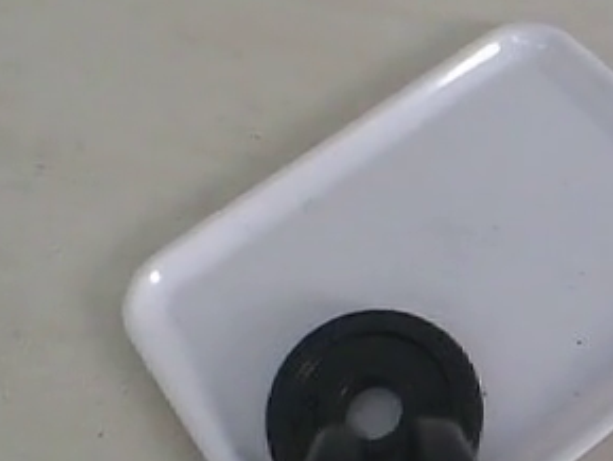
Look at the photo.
**How much distance separates the camera from the plate at (348, 357) in inches? Return JSON.**
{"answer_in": 18.4}

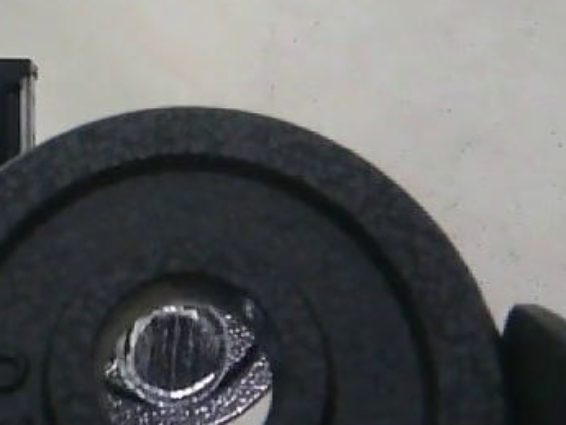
**How much distance separates the camera from the spot at (317, 388) in inches? Return JSON.**
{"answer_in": 4.5}

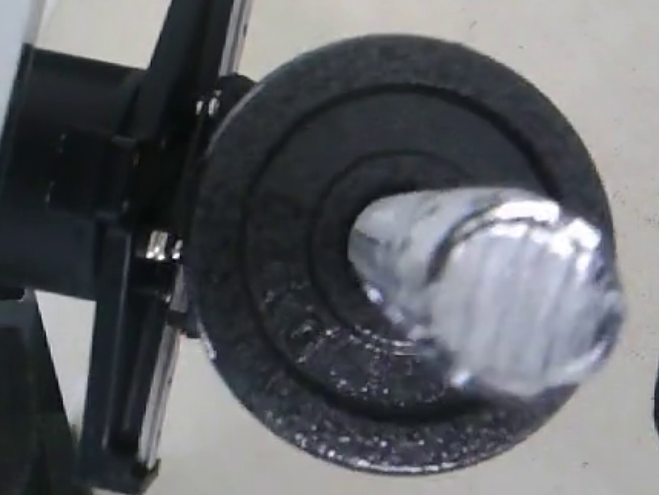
**How much distance separates the camera from the spot at (68, 472) in inches? Return JSON.**
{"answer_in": 21.8}

